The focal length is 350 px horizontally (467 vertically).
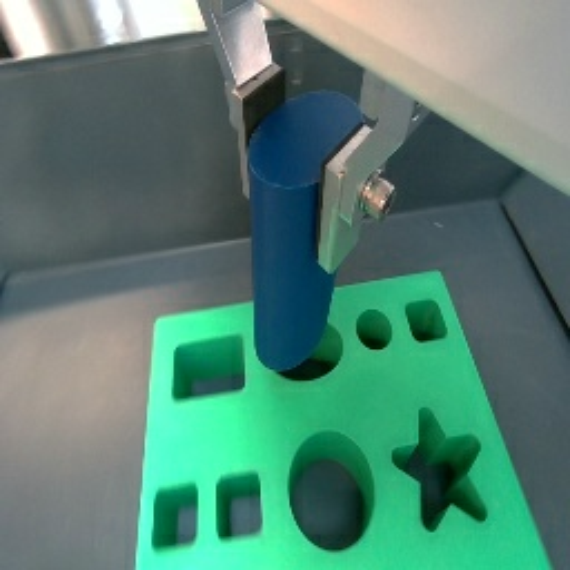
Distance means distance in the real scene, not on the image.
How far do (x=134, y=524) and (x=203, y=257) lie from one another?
7.53 inches

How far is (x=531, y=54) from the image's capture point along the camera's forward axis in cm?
5.7

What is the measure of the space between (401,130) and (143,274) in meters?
0.314

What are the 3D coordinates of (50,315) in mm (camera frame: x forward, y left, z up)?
(341, 226, -22)

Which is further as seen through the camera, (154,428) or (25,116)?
(25,116)

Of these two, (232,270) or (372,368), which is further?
(232,270)

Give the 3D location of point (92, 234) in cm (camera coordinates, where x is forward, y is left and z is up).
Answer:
(35.1, 18.9, 3.8)

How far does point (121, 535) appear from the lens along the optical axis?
0.250 m

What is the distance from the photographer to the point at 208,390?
0.969 feet

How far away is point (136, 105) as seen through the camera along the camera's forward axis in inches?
11.57

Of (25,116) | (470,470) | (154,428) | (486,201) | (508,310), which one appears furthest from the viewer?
(486,201)

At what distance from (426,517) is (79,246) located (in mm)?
364

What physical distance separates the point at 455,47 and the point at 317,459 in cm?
23.4

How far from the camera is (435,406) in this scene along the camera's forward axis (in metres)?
0.230

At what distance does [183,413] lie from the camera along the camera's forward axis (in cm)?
23.8

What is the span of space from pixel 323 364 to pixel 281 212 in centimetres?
18.8

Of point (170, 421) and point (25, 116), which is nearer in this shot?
point (170, 421)

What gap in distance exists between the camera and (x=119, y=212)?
34.1cm

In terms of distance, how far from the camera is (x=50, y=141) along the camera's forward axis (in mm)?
301

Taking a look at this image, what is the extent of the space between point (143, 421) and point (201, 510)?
103 mm

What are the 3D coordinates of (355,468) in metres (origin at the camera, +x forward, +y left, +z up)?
(0.244, -0.054, -0.097)

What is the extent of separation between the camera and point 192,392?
29.5 centimetres

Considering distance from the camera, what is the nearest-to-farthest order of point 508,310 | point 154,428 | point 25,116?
point 154,428, point 25,116, point 508,310
